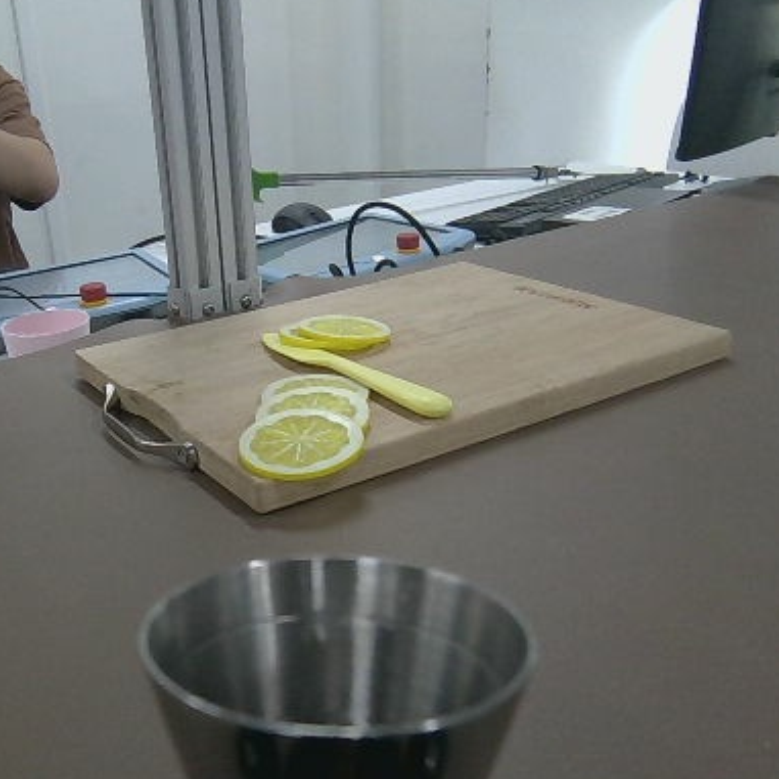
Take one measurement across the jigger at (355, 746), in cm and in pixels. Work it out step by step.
True size ≈ 3.8 cm
Endpoints: (176, 746), (497, 746)
Apparent size = 497 − 176 = 321 px
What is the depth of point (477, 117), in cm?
246.4
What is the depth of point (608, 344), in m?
0.559
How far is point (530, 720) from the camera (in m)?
0.301
